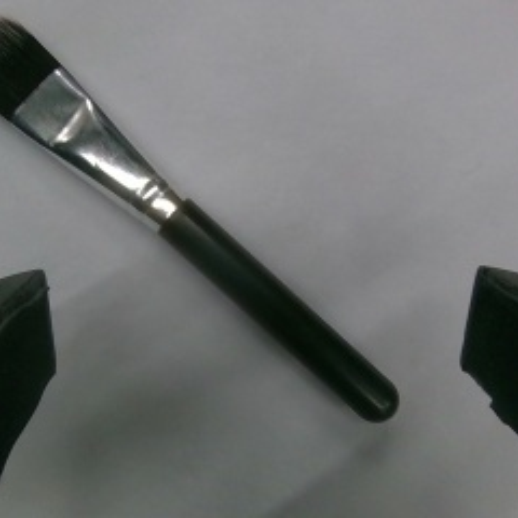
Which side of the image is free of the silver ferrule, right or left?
right
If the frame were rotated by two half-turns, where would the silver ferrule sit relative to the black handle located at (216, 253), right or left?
left
